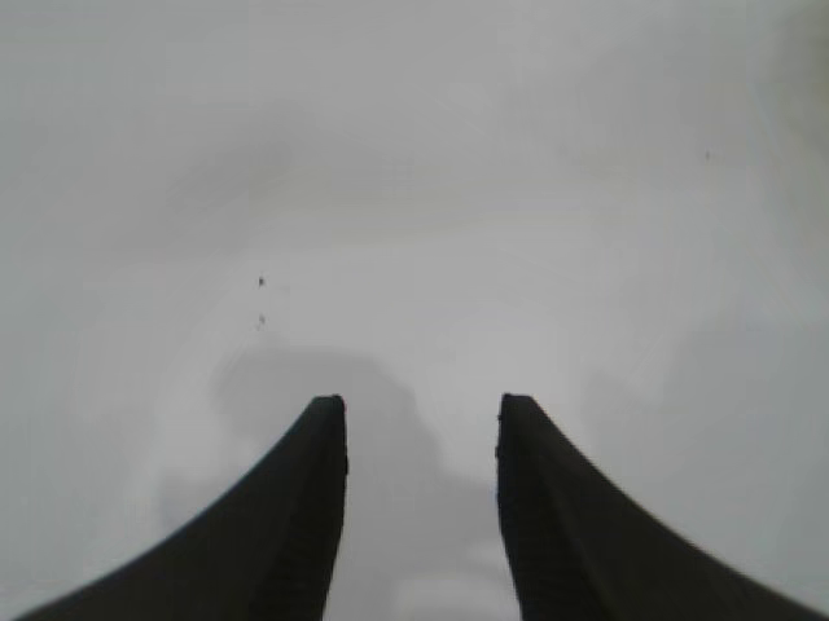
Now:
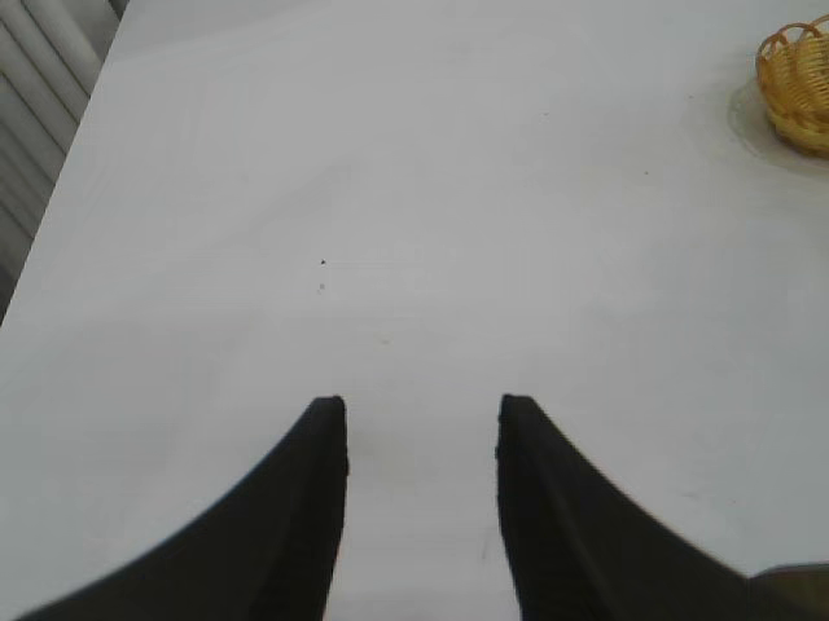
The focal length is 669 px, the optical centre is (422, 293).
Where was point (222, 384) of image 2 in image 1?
[141, 469]
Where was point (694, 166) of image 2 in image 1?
[767, 144]
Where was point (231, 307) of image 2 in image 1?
[143, 352]
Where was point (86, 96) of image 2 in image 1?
out of view
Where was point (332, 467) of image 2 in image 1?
on the gripper
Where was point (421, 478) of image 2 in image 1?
[386, 603]
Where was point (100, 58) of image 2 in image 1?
out of view
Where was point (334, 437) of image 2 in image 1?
on the gripper
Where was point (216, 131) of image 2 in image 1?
[96, 38]
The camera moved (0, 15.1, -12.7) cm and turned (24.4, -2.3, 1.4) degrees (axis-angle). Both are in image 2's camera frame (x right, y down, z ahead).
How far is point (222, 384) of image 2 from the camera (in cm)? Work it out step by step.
Match in image 1: (141, 469)
Lens distortion: small
Without the rotation = (141, 469) rotated by (-24.4, 2.3, -1.4) degrees = (117, 839)
Parallax in y = 839 − 384 = 455 px
Pixels from centre = 839 − 293 = 546 px
Depth = (focal length × move down − pixels from centre × move ahead) ÷ parallax = (669 × 15.1 − 546 × (-12.7)) ÷ 455 = (10101.9 − (-6934.2)) ÷ 455 = 17036.1 ÷ 455 = 37.4 cm
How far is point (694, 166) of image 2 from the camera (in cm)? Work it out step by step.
Match in image 1: (767, 144)
Lens distortion: small
Without the rotation = (767, 144) rotated by (-24.4, 2.3, -1.4) degrees = (800, 424)
Parallax in y = 424 − 166 = 258 px
Pixels from centre = 424 − 293 = 131 px
Depth = (focal length × move down − pixels from centre × move ahead) ÷ parallax = (669 × 15.1 − 131 × (-12.7)) ÷ 258 = (10101.9 − (-1663.7)) ÷ 258 = 11765.6 ÷ 258 = 45.6 cm
